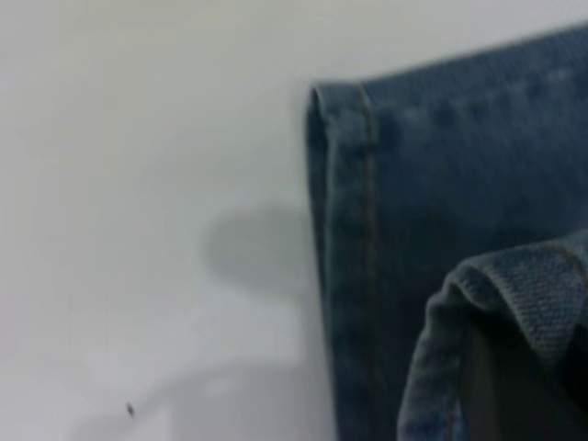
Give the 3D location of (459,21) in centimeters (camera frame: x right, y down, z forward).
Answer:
(5.6, -7.2, 19.9)

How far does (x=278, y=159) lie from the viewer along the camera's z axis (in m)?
0.19

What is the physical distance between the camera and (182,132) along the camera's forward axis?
0.19 meters

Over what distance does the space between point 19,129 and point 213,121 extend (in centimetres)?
6.6

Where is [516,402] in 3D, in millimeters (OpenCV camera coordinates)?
(34, 28, 90)

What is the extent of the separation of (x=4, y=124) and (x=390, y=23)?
13.8 centimetres

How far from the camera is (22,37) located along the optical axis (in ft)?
0.65

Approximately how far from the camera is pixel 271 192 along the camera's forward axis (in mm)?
192

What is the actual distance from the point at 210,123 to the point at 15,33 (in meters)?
0.08

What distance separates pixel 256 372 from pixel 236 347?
11 mm

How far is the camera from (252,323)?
0.619 feet

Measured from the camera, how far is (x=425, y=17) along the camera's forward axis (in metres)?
0.20

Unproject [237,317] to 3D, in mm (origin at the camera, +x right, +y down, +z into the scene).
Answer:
(-21, 30, 189)

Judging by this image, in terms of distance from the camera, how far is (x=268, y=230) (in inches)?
7.54

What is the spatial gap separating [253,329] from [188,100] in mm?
81

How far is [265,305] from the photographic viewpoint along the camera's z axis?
0.19m

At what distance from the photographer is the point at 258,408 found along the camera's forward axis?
0.19 meters
